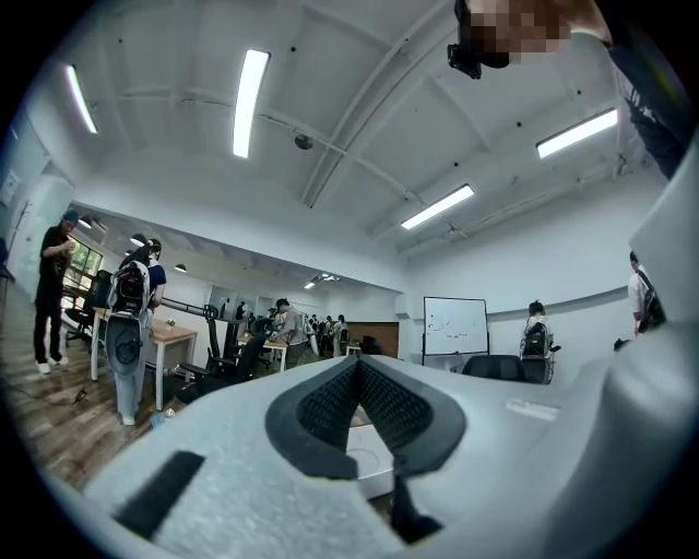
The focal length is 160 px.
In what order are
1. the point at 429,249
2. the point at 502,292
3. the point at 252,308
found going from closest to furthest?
the point at 502,292 < the point at 429,249 < the point at 252,308

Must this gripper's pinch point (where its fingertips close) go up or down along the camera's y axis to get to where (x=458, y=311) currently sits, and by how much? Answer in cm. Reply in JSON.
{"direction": "down", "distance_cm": 47.3}

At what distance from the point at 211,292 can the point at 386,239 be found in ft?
17.533

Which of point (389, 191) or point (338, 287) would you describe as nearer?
point (389, 191)

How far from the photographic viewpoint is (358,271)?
336.7 centimetres

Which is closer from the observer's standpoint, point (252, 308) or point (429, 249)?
point (429, 249)

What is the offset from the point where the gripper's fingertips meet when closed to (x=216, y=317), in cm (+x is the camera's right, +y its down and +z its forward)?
(-154.4, 38.7, 141.5)

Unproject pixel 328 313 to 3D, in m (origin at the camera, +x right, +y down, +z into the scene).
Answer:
(-0.796, 1.159, 5.235)

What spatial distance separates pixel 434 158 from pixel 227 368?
3.690 meters

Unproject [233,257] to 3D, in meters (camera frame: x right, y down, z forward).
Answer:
(-3.447, -0.613, 4.122)

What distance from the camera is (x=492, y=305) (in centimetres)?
228.6

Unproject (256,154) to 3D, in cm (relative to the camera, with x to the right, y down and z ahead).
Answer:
(-154.7, -198.9, 204.1)

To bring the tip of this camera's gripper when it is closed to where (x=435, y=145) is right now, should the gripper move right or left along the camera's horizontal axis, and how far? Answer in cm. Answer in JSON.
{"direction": "right", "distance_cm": 108.9}

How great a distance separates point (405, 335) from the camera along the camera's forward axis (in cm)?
368.5

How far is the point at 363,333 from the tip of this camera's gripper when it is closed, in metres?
5.415

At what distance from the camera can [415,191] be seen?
2509 millimetres

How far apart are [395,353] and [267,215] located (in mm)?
4196

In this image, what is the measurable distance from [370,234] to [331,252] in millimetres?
1147

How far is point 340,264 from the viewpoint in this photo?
3179 mm

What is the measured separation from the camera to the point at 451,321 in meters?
2.260

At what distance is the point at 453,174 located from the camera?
198.9cm

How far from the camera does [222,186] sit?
222.7 centimetres

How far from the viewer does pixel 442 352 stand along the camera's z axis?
211.6cm

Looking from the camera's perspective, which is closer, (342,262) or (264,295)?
(342,262)

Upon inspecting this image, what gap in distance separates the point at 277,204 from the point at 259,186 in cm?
52.7

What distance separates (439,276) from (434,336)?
1591 millimetres

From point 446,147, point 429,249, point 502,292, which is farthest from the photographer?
point 429,249
